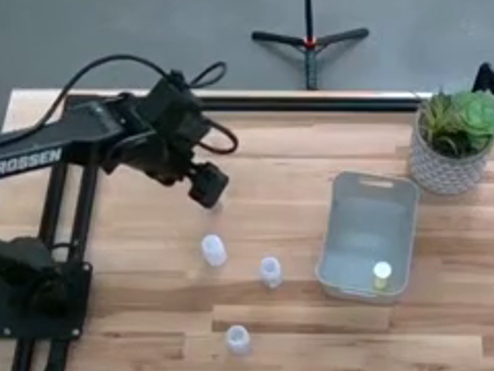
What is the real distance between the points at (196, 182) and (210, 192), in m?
0.028
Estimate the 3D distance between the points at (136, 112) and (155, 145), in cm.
5.7
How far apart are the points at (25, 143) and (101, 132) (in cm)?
8.7
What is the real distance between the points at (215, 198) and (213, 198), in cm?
0.5
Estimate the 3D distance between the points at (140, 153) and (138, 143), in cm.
4.1
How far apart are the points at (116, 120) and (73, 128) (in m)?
0.054
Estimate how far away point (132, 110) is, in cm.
84.3
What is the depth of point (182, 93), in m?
0.856
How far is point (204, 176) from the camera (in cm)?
94.0
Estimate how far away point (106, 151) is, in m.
0.800
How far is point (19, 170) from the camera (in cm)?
74.3
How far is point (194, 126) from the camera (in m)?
0.939
